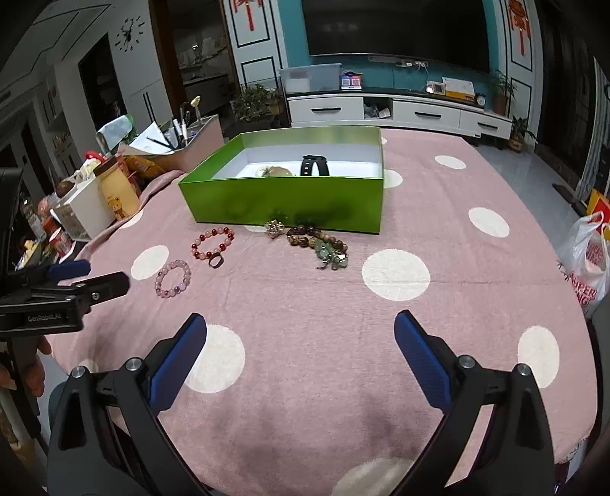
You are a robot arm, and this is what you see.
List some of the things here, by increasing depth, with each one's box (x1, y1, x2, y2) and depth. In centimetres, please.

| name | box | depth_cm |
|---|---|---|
| pink bead bracelet | [155, 260, 191, 298] | 25.2 |
| brown bead bracelet | [287, 225, 348, 253] | 27.8 |
| red bead bracelet | [191, 227, 234, 268] | 28.2 |
| green box | [179, 126, 384, 234] | 28.3 |
| black watch | [300, 155, 329, 176] | 30.0 |
| yellow plastic jar | [94, 156, 140, 220] | 38.7 |
| clear plastic storage box | [280, 63, 342, 94] | 148.0 |

